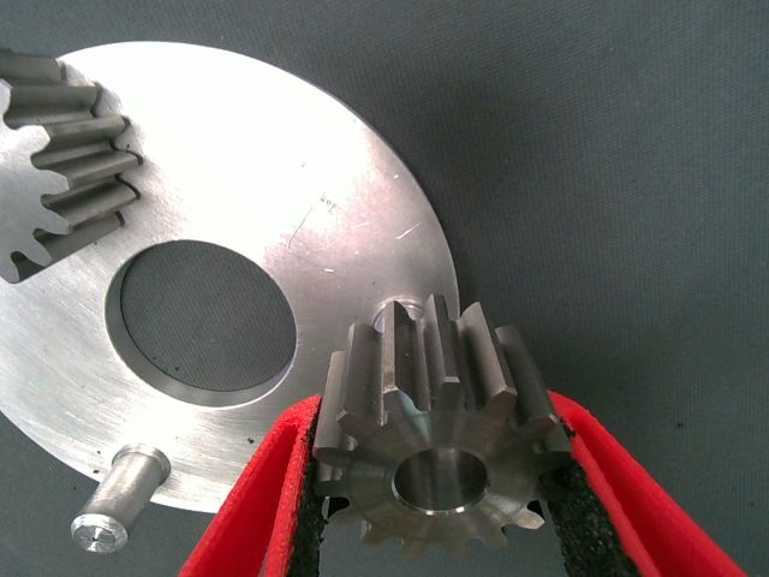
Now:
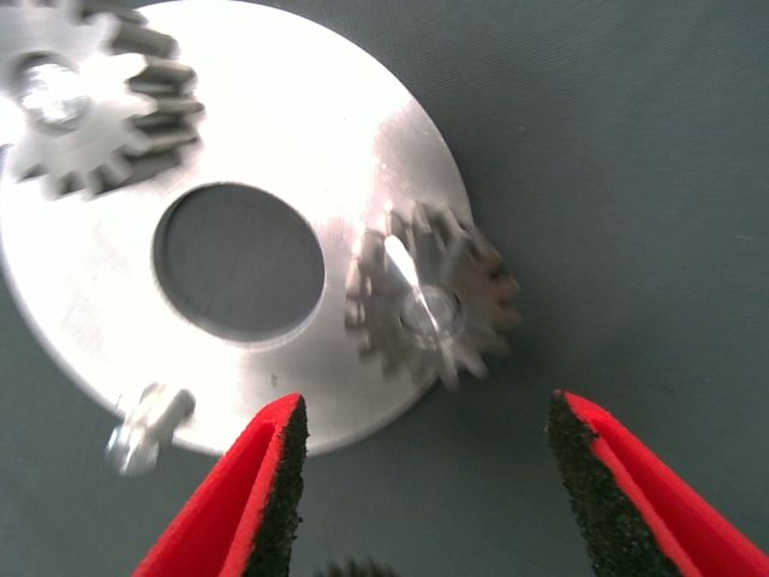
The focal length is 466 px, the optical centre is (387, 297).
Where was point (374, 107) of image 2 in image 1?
[336, 151]
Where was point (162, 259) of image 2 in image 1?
[120, 321]
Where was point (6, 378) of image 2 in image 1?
out of view
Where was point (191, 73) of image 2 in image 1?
[126, 124]
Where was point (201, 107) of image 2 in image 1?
[142, 161]
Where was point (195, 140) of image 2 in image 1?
[139, 197]
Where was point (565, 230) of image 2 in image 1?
[562, 269]
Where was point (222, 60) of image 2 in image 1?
[159, 109]
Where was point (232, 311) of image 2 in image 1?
[202, 371]
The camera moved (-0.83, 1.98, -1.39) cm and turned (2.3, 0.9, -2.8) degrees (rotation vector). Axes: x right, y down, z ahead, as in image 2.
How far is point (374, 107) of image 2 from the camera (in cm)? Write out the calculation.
Same point in image 1: (336, 151)
Lens distortion: small
Corrected for the turn = (336, 151) rotated by (-2.3, -0.9, 2.8) degrees = (336, 169)
Shift in y = 169 - 107 = 62 px
Pixels from centre = 169 - 297 = -128 px
Depth = (focal length * move down - pixels from centre * move ahead) / shift = (466 * 1.98 - (-128) * (-1.39)) / 62 = (922.68 - 177.92) / 62 = 744.76 / 62 = 12.0 cm
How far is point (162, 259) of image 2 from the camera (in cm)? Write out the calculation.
Same point in image 1: (120, 321)
Lens distortion: small
Corrected for the turn = (120, 321) rotated by (-2.3, -0.9, 2.8) degrees = (108, 327)
Shift in y = 327 - 259 = 68 px
Pixels from centre = 327 - 297 = 30 px
Depth = (focal length * move down - pixels from centre * move ahead) / shift = (466 * 1.98 - 30 * (-1.39)) / 68 = (922.68 - (-41.7)) / 68 = 964.38 / 68 = 14.2 cm
